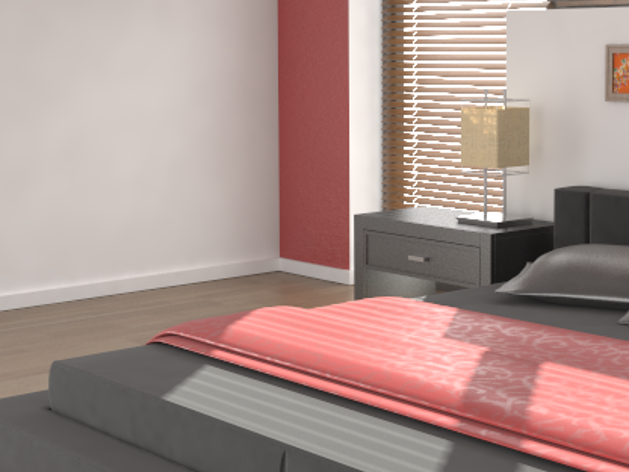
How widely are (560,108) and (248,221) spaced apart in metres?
1.86

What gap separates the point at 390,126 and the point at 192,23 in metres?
1.00

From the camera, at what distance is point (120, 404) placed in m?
3.09

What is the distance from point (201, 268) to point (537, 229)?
185cm

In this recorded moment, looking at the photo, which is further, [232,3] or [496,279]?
[232,3]

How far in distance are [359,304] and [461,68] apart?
205 cm

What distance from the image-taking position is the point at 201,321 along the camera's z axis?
355cm

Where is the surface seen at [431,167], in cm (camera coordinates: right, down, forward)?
(51, -30, 588)

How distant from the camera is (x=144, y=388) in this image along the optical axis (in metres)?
3.07

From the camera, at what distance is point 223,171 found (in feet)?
20.2

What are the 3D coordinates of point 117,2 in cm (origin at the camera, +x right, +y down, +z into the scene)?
(-85, -101, 569)

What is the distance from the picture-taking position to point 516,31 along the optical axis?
5.06 meters

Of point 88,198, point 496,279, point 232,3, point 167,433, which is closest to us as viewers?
point 167,433

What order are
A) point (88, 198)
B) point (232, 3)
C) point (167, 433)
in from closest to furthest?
1. point (167, 433)
2. point (88, 198)
3. point (232, 3)

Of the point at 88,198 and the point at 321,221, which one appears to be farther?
the point at 321,221

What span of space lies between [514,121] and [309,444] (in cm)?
245

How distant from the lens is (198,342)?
3426mm

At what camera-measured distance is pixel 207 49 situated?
603cm

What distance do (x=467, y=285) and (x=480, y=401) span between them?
2018 millimetres

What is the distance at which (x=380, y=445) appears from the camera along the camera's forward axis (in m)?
2.64

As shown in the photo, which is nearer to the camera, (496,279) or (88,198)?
(496,279)

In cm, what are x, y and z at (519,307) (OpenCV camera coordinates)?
(60, 21, 397)

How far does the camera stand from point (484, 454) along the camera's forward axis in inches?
102
